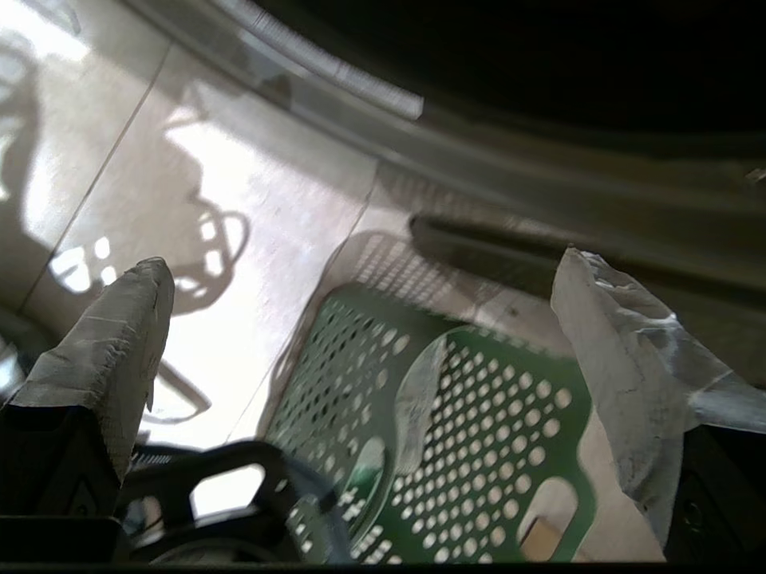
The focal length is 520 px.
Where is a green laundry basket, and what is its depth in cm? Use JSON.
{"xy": [439, 513], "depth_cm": 74.3}
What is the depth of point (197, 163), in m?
0.688
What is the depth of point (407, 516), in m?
0.784
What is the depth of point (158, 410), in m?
0.739
